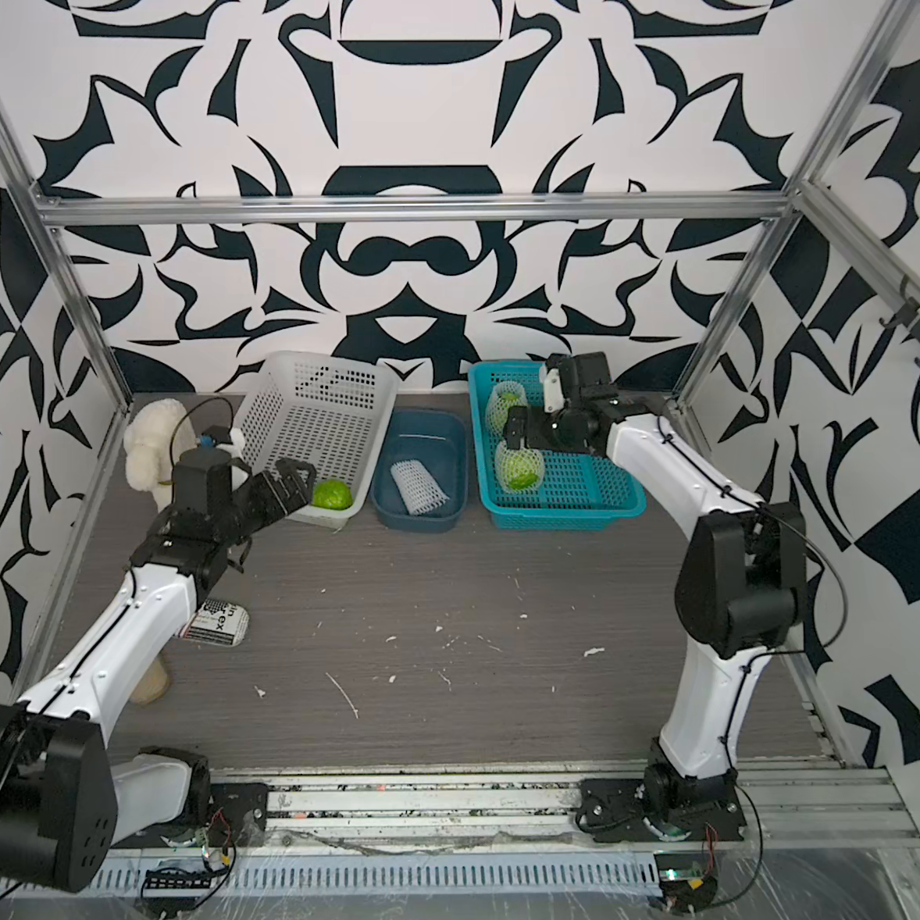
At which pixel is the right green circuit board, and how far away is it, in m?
(685, 883), 0.715 m
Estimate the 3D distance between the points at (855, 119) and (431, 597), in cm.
91.8
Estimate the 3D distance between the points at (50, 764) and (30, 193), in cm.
85.6
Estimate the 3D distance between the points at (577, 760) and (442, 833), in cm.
21.0
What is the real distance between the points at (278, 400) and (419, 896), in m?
0.825
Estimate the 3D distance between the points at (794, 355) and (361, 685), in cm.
86.1
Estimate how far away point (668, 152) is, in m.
0.897
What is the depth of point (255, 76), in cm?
81.2
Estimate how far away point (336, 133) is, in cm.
87.3
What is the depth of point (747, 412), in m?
1.077
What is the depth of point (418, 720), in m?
0.831
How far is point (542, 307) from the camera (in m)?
1.126
